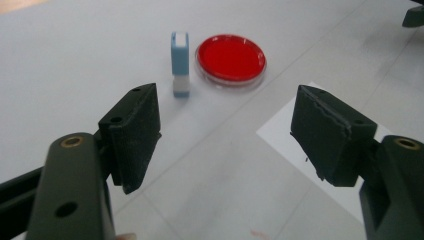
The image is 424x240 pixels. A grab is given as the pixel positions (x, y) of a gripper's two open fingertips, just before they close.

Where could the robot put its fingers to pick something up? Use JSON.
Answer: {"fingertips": [[191, 56], [269, 73]]}

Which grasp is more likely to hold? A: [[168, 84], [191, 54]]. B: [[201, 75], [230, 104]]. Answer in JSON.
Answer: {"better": "A", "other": "misses"}

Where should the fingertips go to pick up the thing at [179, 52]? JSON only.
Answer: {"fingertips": [[160, 68], [200, 67]]}

